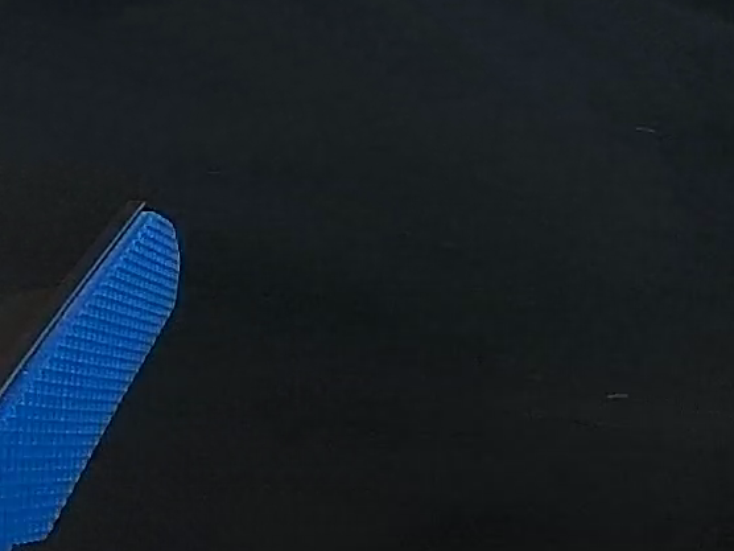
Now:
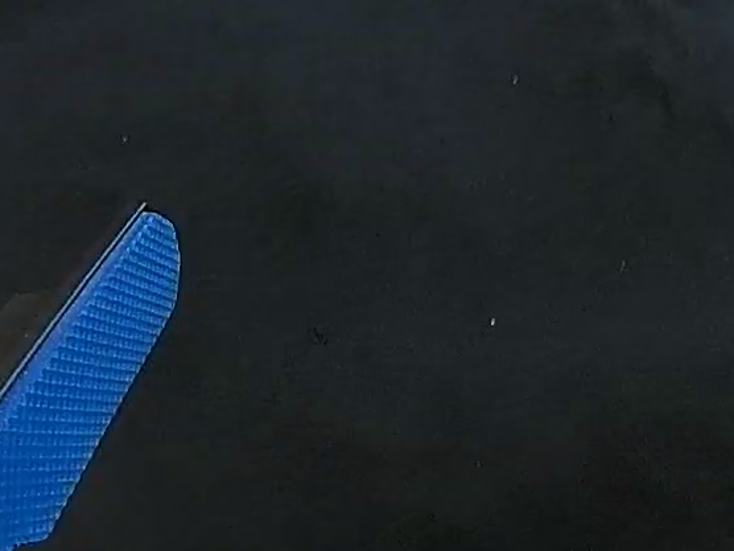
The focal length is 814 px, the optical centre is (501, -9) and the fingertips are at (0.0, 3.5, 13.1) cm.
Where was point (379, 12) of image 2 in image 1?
[504, 40]
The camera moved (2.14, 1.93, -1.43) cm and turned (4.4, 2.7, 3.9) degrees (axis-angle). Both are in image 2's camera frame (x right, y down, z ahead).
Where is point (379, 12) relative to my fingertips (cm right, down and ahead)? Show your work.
In image 1: (504, 40)
Lens distortion: small
Corrected for the turn = (504, 40) rotated by (-4.4, -2.7, -3.9) degrees = (471, 104)
Shift in x = 471 - 379 = 92 px
Pixels from centre = 471 - 501 = -30 px
Depth = (focal length * move right - pixels from centre * move ahead) / shift = (814 * 2.14 - (-30) * (-1.43)) / 92 = (1741.96 - 42.9) / 92 = 1699.06 / 92 = 18.5 cm
Right of the camera = (x - centre x) * depth / focal length = (379 - 501) * 18.5 / 814 = -2.8 cm
Down from the camera = (y - centre y) * depth / focal length = (12 - (-9)) * 18.5 / 814 = 0.5 cm
From the fingertips = (right, down, depth) - fingertips = (-2.8, 0.5, 18.5) - (0.0, 3.5, 13.1) = (-2.8, -3.0, 5.4) cm
If I closed now, would that point be between the fingertips? no
